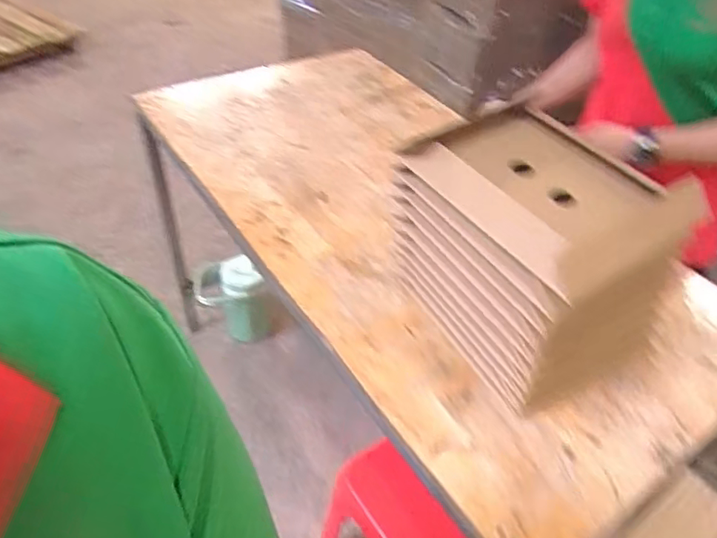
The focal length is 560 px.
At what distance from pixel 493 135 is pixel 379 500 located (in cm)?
65.4

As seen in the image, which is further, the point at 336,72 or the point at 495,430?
the point at 336,72

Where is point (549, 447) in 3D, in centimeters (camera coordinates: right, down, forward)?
(23.6, 22.1, 67.8)

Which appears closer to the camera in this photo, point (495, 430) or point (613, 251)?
point (613, 251)

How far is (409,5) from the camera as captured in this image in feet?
6.909

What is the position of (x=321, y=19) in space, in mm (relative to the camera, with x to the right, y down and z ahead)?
(-162, -1119, 2532)

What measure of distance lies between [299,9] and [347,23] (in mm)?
372

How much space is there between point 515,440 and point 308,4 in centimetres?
236.5

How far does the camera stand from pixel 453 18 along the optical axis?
1.888 metres

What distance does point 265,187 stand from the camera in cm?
105.5

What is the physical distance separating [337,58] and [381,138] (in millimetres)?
392

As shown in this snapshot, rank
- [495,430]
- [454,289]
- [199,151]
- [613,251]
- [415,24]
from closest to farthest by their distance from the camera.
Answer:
1. [613,251]
2. [495,430]
3. [454,289]
4. [199,151]
5. [415,24]

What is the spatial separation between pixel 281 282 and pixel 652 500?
0.578 m

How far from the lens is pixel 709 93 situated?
83.9cm

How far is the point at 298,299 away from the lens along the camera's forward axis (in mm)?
857

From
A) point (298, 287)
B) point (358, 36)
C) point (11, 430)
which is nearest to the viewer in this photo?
point (11, 430)

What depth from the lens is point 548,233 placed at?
58.8cm

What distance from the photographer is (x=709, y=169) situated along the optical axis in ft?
2.804

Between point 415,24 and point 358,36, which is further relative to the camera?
point 358,36

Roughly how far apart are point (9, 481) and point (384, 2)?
225.2 cm

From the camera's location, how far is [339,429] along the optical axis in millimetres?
1610

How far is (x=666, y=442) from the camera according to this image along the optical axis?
2.235 ft

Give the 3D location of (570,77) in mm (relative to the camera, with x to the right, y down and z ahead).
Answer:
(503, -454, 1296)
